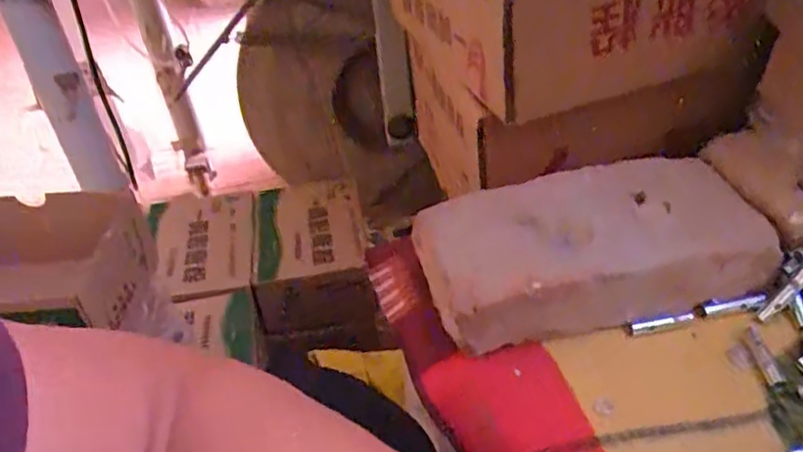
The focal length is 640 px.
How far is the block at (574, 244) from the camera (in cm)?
45.7
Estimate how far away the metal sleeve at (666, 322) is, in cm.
43.0
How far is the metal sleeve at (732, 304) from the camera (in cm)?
43.7
